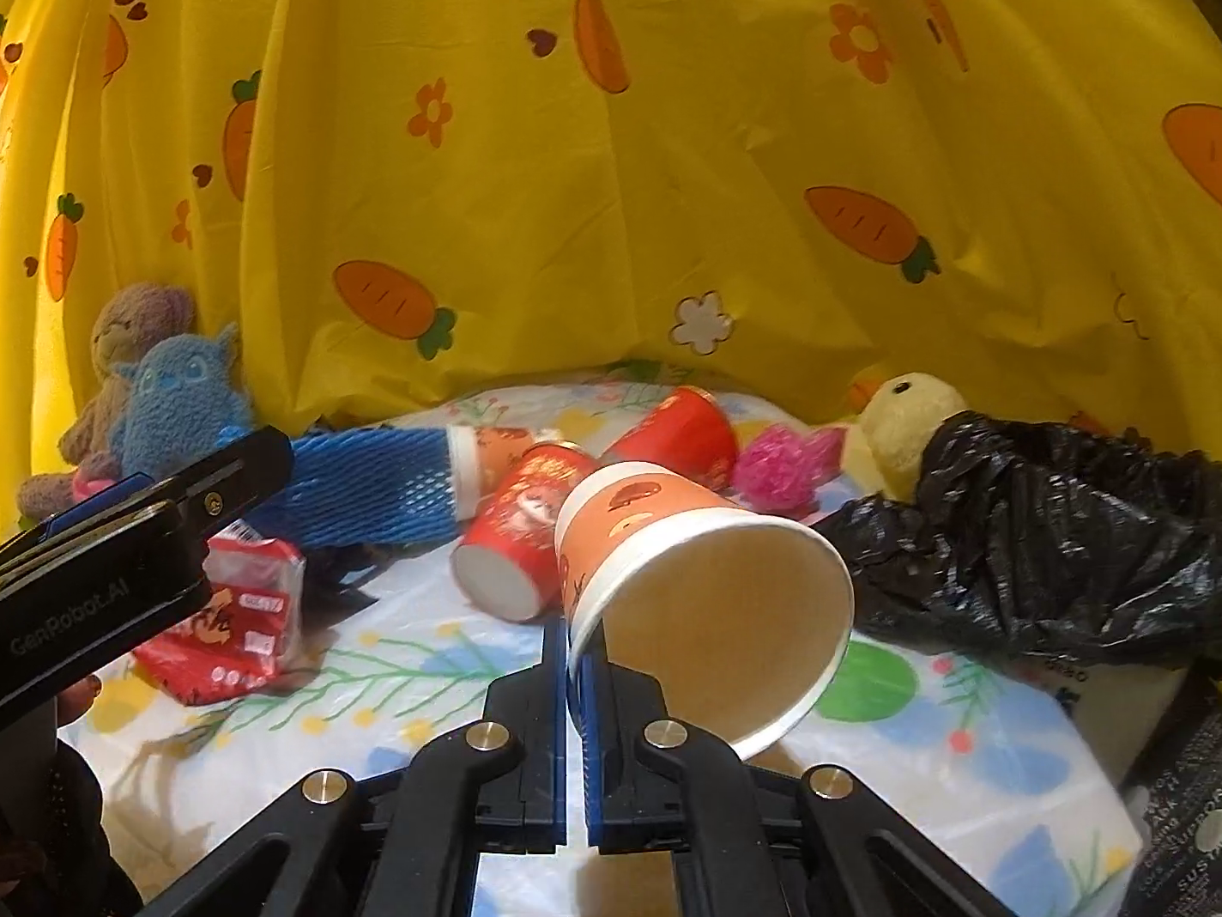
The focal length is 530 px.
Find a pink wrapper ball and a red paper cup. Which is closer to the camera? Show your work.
Pink wrapper ball: at (781, 470), depth ~ 31.9 cm
Red paper cup: at (505, 567), depth ~ 25.0 cm
Comparison: 25.0 < 31.9
Answer: red paper cup
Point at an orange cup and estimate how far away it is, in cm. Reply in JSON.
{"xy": [714, 598], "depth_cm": 13.5}
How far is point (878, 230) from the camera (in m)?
0.46
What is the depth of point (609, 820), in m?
0.07
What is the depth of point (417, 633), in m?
0.27
